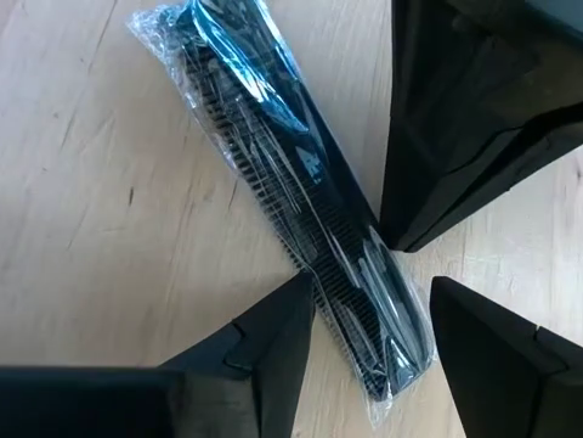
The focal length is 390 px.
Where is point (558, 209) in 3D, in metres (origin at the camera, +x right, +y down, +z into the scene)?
(0.101, -0.003, 0.138)

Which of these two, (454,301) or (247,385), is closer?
(247,385)

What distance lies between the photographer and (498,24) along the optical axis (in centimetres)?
5.9

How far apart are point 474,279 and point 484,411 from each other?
5.6 cm

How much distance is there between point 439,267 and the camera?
11.6 cm

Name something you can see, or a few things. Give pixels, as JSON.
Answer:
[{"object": "clear crinkly wrapper", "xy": [294, 200]}]

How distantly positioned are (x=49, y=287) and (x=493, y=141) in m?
0.091

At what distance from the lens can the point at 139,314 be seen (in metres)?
0.083

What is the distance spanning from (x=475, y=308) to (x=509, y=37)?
2.05 inches

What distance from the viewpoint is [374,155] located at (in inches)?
4.33

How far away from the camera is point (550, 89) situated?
0.210 ft

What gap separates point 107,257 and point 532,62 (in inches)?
3.40

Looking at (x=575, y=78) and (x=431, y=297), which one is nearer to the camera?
(x=575, y=78)

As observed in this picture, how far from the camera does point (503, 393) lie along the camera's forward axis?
6.5 centimetres

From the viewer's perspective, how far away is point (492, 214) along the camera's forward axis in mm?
126

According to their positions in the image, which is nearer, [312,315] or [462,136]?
[462,136]

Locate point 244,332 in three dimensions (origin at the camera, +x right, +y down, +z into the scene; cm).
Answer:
(-0.8, 2.0, 7.1)

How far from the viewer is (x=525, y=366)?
0.058 m
